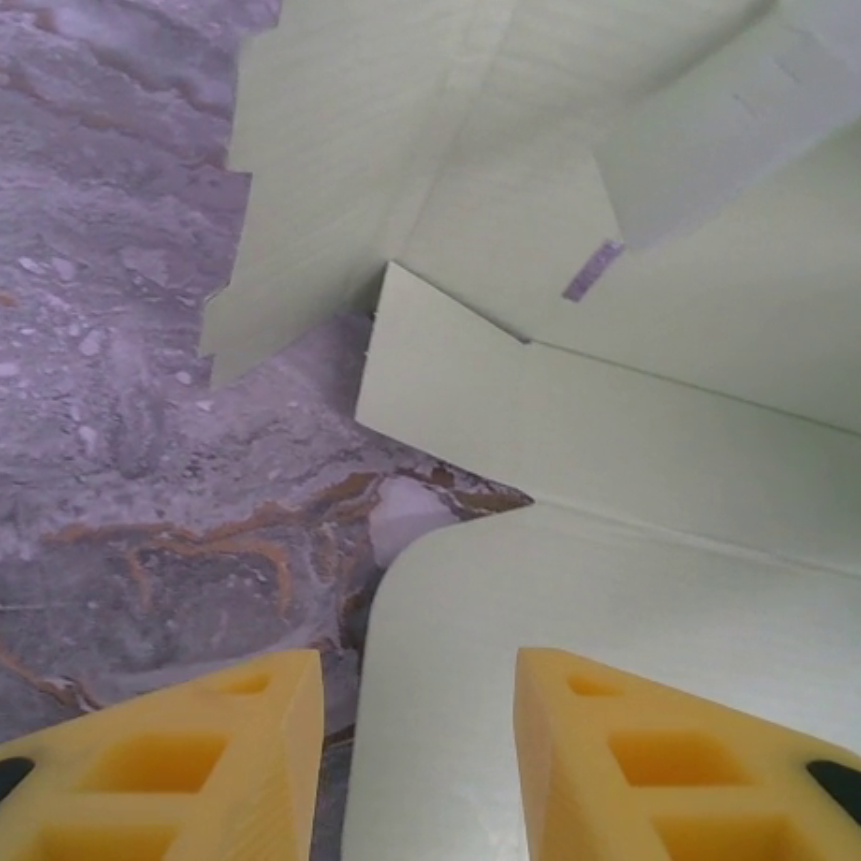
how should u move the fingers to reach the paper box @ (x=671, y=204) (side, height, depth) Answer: Right 3.8 centimeters, up 5.2 centimeters, forward 4.6 centimeters
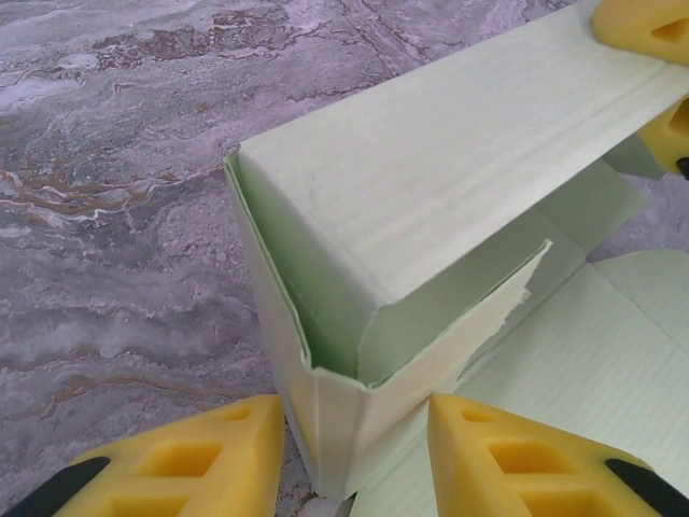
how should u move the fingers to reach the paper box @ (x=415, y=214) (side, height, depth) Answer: Right 0.8 centimeters, up 5.2 centimeters, back 1.2 centimeters
